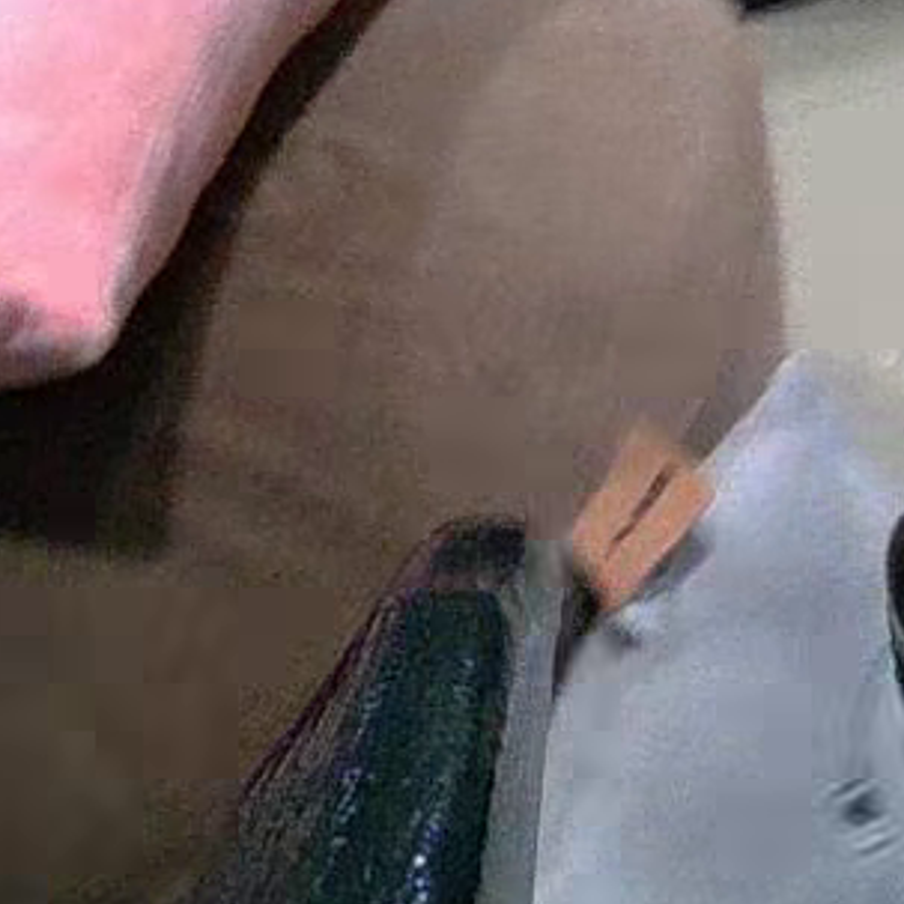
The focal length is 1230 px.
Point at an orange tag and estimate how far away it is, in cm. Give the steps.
Location: (651, 502)
Endpoints: (588, 576), (681, 452)
Span in pixels = √((681 - 588)² + (576 - 452)²) = 155 px
Physical span ≈ 4.5 cm
Depth = focal length · physical span / span in pixels = 1230 · 4.5 / 155 = 35.7 cm
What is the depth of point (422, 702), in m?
0.07
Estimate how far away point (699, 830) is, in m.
0.31
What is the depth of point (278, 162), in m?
0.45
